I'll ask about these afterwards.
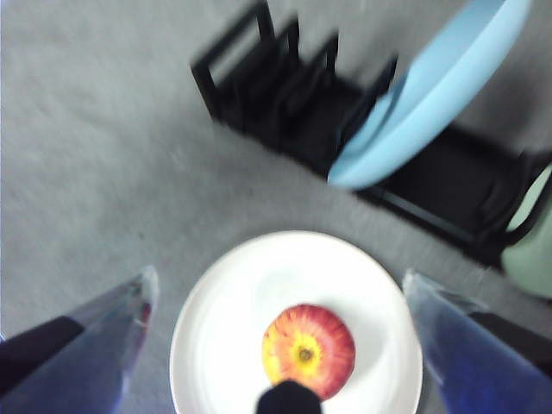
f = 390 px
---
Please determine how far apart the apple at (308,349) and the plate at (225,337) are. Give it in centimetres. 9.5
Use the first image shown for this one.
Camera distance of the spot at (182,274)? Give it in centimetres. 37.7
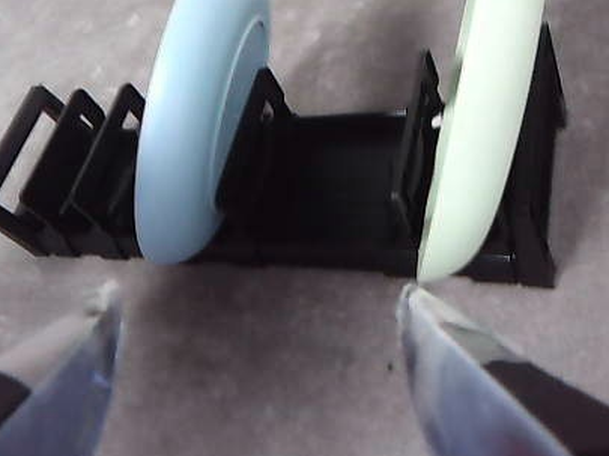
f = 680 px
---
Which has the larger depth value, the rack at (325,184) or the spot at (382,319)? rack at (325,184)
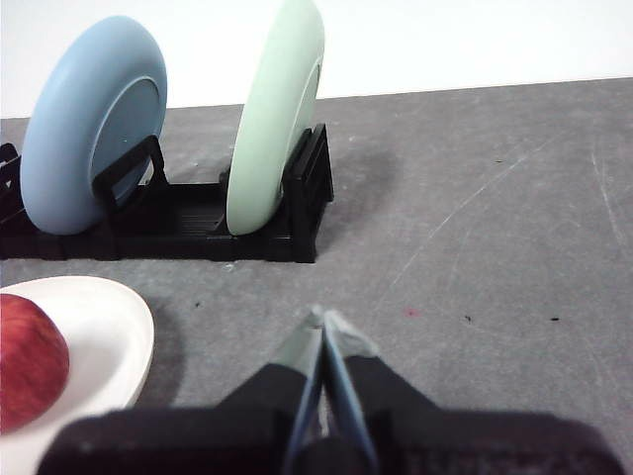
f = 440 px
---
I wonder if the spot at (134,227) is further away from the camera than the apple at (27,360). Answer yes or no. Yes.
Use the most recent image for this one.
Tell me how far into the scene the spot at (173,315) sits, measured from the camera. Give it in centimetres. 33.2
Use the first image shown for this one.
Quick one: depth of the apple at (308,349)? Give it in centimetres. 27.3
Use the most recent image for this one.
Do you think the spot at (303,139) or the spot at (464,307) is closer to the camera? spot at (464,307)
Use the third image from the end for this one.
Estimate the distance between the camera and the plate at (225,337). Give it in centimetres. 33.8
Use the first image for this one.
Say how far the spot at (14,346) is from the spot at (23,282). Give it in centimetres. 39.9
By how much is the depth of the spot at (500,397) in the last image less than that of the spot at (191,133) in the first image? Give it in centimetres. 21.3
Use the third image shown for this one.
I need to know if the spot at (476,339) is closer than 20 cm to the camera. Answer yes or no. No.
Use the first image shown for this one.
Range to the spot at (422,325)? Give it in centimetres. 10.2
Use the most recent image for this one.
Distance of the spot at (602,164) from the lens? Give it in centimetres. 44.5
